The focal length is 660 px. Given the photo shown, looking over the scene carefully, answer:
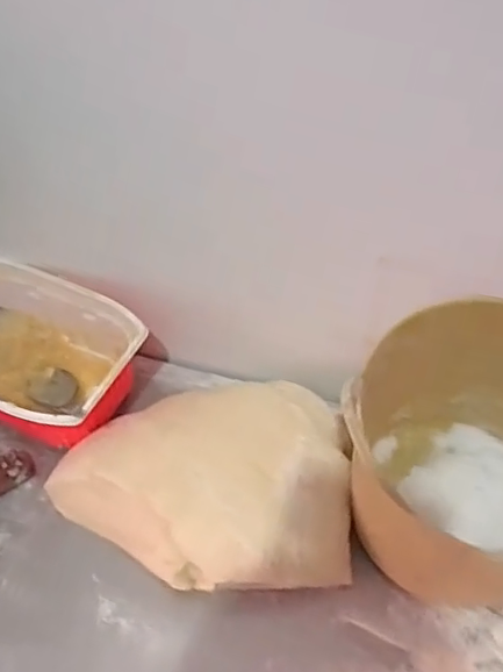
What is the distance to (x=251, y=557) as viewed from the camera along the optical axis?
46.7 cm

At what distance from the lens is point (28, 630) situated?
19.19 inches

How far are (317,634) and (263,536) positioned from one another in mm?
96

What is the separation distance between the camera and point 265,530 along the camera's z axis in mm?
474

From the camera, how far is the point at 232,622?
494mm

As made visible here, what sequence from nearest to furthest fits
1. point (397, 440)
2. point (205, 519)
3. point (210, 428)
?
point (205, 519) < point (210, 428) < point (397, 440)

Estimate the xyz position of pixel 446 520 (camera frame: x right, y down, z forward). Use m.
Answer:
(0.162, 0.154, 0.539)

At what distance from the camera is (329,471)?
20.43 inches

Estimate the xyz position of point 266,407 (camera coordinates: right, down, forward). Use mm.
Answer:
(13, 62, 556)

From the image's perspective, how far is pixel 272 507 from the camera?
1.592 feet

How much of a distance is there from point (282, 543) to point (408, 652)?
13.1 cm

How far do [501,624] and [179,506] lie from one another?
26.7 cm

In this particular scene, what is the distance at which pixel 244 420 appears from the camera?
537 mm

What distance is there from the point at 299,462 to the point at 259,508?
2.11 inches

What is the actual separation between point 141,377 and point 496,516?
347 millimetres

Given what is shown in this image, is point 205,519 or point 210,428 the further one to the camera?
point 210,428

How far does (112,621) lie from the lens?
0.491 meters

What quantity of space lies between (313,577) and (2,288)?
400mm

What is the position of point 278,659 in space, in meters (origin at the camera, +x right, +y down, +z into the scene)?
(0.020, 0.244, 0.476)

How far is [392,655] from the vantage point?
48.2cm

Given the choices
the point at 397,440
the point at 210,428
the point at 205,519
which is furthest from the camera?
the point at 397,440

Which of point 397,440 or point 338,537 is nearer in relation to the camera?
point 338,537

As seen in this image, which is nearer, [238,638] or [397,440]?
[238,638]
